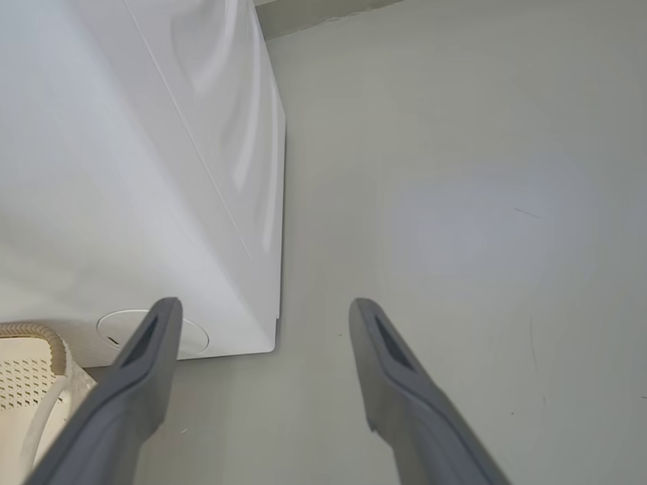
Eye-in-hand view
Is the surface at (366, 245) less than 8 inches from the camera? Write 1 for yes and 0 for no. 0
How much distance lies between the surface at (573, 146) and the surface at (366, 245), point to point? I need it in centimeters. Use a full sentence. The straight-line distance between the surface at (573, 146) and the surface at (366, 245) is 26.0 centimeters.
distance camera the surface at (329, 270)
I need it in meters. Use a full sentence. The depth of the surface at (329, 270) is 0.488 meters.
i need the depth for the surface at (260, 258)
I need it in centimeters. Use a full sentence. The z-distance from the camera to the surface at (260, 258) is 40.7 centimeters.
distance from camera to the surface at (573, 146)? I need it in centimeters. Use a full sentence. The surface at (573, 146) sits 52.5 centimeters from the camera.
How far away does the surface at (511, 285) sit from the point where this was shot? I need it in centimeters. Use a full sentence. Along the camera's viewing axis, the surface at (511, 285) is 43.6 centimeters out.
